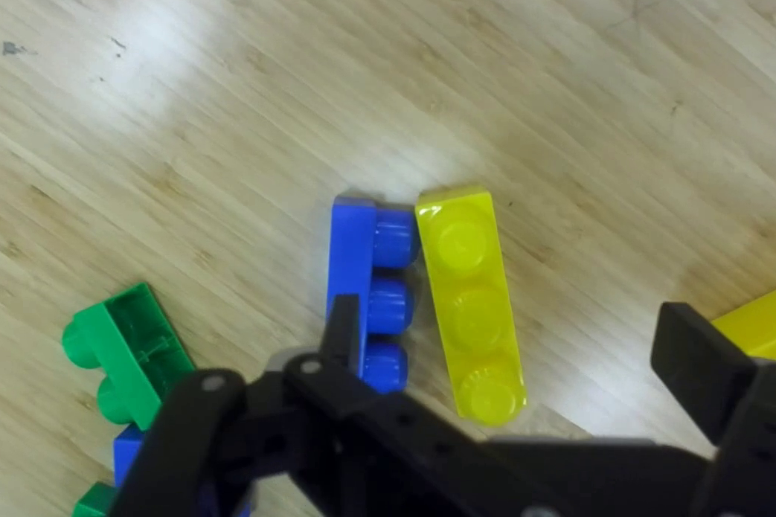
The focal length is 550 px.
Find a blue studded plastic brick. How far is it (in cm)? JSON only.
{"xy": [374, 236], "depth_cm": 22.2}
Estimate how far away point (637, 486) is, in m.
0.086
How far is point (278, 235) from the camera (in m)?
0.263
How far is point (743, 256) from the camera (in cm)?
25.3
